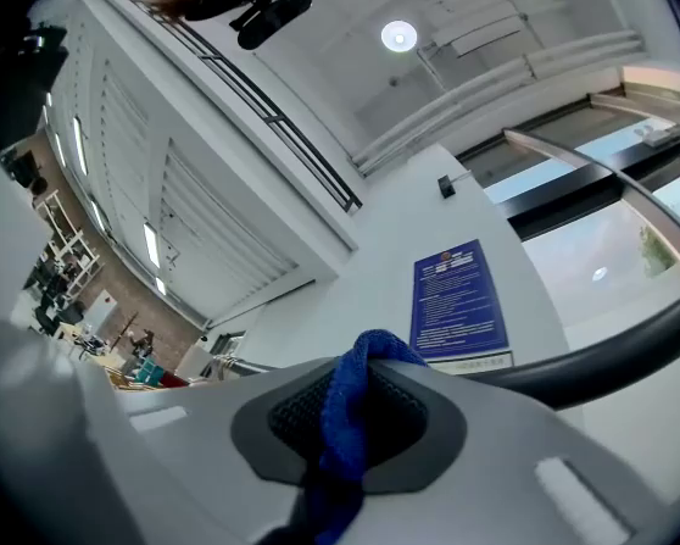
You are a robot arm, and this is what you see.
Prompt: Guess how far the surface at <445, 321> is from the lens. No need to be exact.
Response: 51 cm

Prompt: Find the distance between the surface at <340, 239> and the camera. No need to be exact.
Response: 143 cm

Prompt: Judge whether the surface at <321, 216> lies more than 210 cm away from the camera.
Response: no

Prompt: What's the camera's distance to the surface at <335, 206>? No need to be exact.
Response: 137 cm

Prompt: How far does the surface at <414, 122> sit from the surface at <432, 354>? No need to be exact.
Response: 300 cm

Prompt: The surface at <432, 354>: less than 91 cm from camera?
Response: yes

